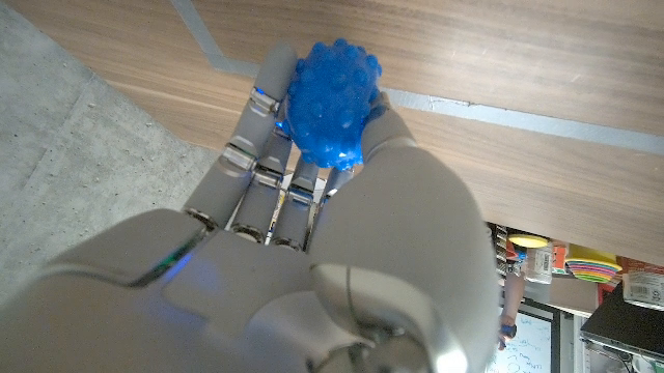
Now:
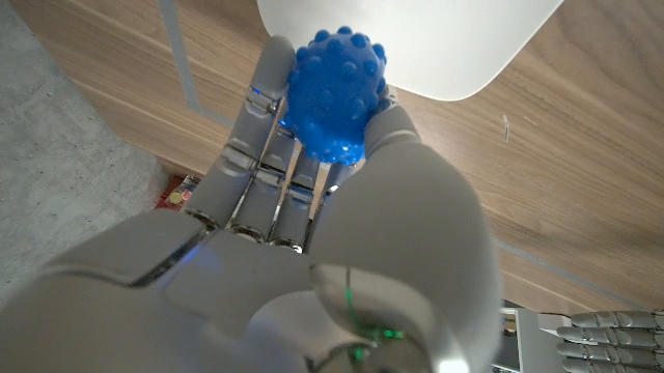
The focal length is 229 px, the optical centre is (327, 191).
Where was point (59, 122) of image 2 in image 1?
[115, 136]
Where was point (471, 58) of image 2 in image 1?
out of view
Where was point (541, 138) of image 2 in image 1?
out of view
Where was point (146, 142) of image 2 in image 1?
[206, 139]
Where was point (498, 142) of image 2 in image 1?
out of view
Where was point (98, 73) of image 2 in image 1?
[112, 57]
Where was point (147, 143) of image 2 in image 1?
[207, 140]
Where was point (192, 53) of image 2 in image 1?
out of view
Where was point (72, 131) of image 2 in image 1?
[133, 143]
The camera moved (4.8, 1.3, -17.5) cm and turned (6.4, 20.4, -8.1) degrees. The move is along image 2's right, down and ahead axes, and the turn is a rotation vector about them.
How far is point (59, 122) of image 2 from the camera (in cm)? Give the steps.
In image 1: (115, 136)
Lens distortion: small
With the camera's turn undone = (115, 136) rotated by (-6.4, -20.4, 8.1) degrees = (-91, 86)
Disparity in x = -91 − 59 = -150 px
Pixels from centre = -91 − 327 = -418 px
Depth = (focal length × move right − pixels from centre × move ahead) / disparity = (229 × 4.8 − (-418) × (-17.5)) / (-150) = (1099.2 − 7315) / (-150) = -6215.8 / (-150) = 41.4 cm
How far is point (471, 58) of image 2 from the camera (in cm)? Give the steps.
In image 1: out of view, so can't triangulate
Depth by eye ≈ 18.5 cm
